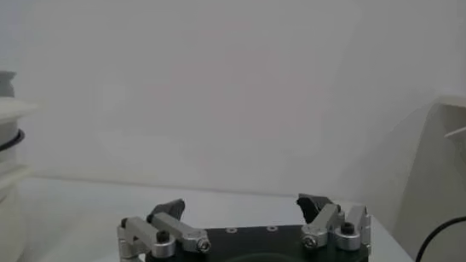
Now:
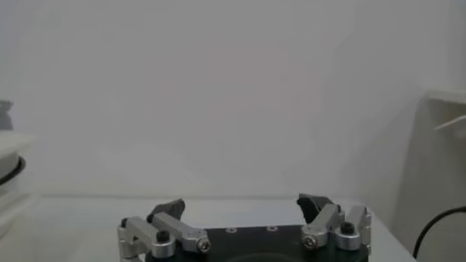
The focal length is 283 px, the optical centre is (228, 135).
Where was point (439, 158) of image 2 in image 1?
[447, 166]
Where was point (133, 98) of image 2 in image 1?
[139, 82]
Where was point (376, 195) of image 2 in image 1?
[380, 199]
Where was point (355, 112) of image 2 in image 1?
[365, 112]
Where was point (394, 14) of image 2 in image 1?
[412, 14]
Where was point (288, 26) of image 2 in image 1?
[302, 19]
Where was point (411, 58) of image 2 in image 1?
[426, 61]
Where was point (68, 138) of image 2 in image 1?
[71, 118]
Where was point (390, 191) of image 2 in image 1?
[394, 197]
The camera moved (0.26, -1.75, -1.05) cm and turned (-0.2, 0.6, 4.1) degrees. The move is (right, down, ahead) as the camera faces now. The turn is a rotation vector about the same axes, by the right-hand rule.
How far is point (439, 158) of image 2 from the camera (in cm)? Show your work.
Match in image 1: (447, 166)
Lens distortion: small
With the camera's turn undone = (447, 166) rotated by (0.2, -0.6, -4.1) degrees = (444, 149)
Shift in y = 149 - 158 = -9 px, too small to triangulate
Estimated depth ~ 55.3 cm
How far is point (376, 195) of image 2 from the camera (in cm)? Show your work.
Match in image 1: (380, 199)
Lens distortion: small
With the camera's turn undone = (380, 199) rotated by (0.2, -0.6, -4.1) degrees = (380, 187)
Shift in y = 187 - 195 = -8 px, too small to triangulate
Estimated depth ~ 58.0 cm
